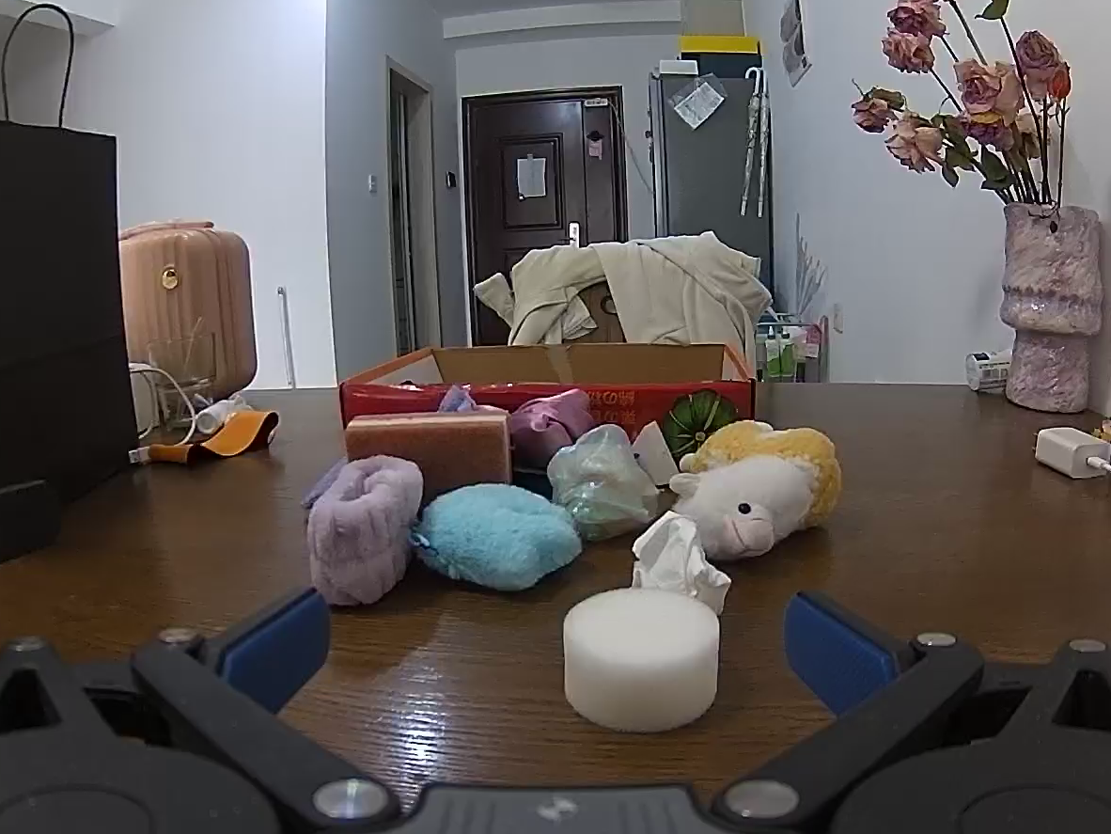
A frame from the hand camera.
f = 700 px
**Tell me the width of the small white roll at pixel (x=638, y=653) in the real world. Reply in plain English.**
The true width of the small white roll at pixel (x=638, y=653) is 5.3 centimetres.

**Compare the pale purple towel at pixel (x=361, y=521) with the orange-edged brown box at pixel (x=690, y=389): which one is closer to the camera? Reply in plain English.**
Depth-wise, of the pale purple towel at pixel (x=361, y=521) and the orange-edged brown box at pixel (x=690, y=389), the nearer is the pale purple towel.

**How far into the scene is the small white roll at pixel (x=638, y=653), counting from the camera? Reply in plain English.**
The small white roll at pixel (x=638, y=653) has a depth from the camera of 22.5 centimetres.

